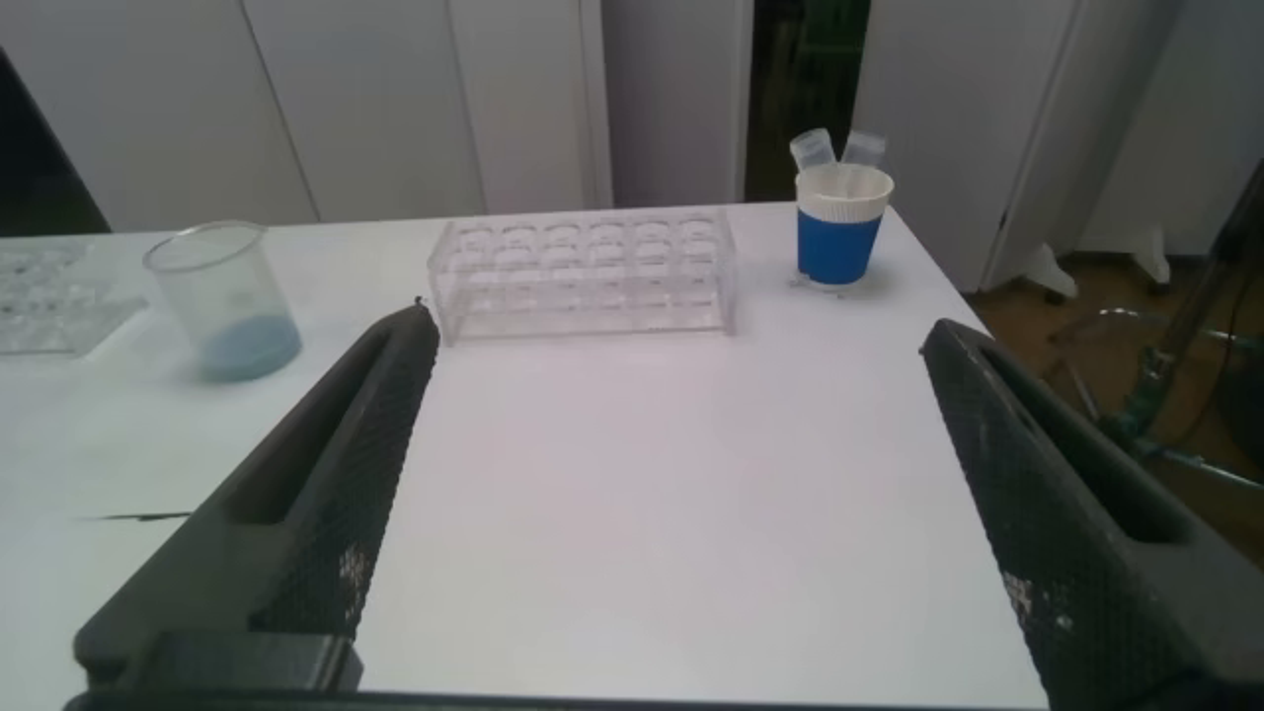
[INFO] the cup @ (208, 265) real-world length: 12 cm
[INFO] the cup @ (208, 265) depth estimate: 45 cm
